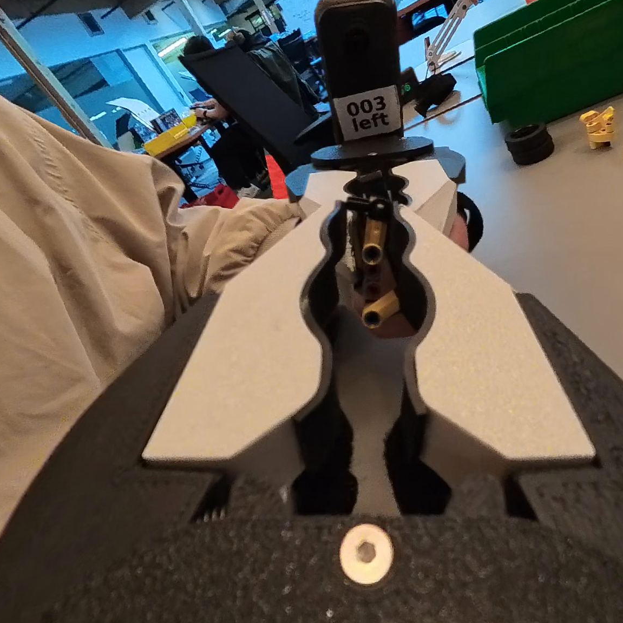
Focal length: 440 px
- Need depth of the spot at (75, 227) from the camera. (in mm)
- 338 millimeters
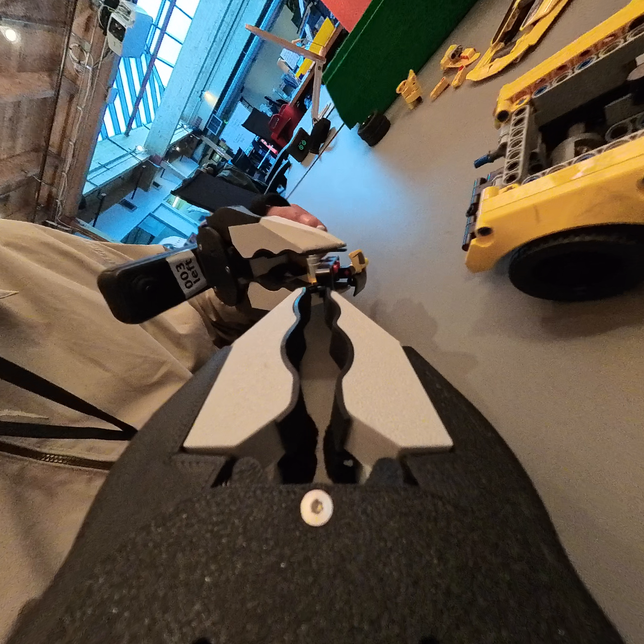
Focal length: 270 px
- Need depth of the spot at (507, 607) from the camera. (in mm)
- 39 millimeters
